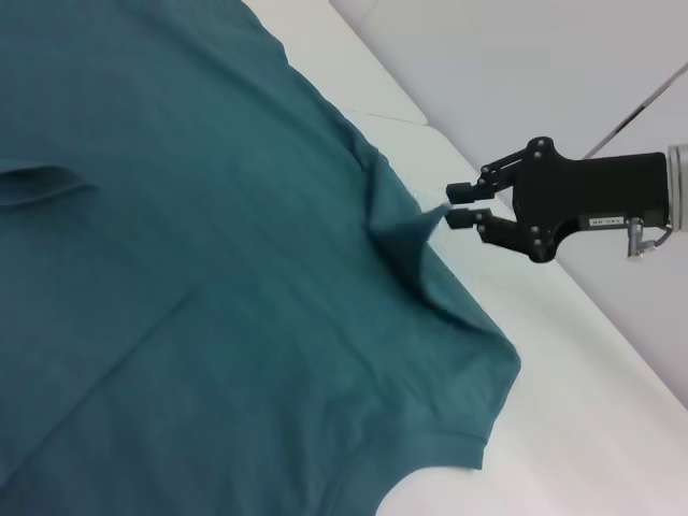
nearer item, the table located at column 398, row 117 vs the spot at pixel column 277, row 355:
the spot at pixel column 277, row 355
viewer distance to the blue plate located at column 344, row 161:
no blue plate visible
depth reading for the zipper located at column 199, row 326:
no zipper in this image
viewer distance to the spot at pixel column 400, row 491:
35.3 cm
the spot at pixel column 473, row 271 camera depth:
63.4 cm
